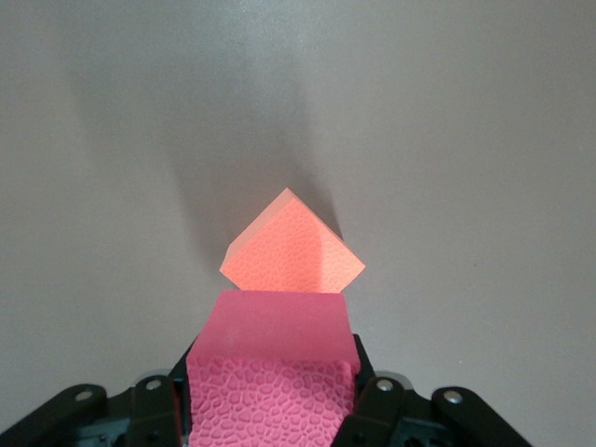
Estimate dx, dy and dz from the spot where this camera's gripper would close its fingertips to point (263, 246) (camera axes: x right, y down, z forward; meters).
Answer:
(-0.011, -0.052, 0.037)

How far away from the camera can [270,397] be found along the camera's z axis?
0.12m

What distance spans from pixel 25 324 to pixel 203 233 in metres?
0.15

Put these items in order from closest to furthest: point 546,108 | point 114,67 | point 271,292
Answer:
point 271,292
point 114,67
point 546,108

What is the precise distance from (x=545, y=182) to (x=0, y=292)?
0.41 meters

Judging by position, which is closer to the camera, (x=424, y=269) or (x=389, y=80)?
(x=389, y=80)

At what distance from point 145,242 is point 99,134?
0.08 m

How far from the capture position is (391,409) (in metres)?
0.10

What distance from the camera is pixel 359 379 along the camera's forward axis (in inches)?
4.78

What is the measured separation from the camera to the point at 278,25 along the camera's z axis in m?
0.24

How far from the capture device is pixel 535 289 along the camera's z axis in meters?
0.29

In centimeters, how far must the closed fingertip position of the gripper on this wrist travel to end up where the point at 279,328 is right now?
3.8

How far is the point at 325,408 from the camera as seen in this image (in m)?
0.12

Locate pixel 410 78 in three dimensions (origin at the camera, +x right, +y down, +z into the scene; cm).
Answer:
(7.7, -10.4, 25.2)

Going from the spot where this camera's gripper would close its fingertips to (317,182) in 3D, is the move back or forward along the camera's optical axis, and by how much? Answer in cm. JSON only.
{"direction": "forward", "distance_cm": 9.6}

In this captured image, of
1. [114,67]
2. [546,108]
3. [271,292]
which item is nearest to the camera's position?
[271,292]

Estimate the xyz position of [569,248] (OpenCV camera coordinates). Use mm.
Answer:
(215, 17, 286)

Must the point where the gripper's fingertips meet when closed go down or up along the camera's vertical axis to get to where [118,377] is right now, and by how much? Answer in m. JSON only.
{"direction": "down", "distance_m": 0.053}

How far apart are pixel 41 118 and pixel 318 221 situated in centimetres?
19.7

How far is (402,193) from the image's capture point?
10.51 inches

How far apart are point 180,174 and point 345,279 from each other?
0.443ft

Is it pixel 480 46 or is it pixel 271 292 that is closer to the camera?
pixel 271 292

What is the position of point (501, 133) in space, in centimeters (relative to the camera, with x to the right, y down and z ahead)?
(14.8, -6.9, 26.5)

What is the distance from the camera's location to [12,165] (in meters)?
0.24

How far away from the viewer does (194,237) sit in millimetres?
260

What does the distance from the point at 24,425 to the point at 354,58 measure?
0.25m
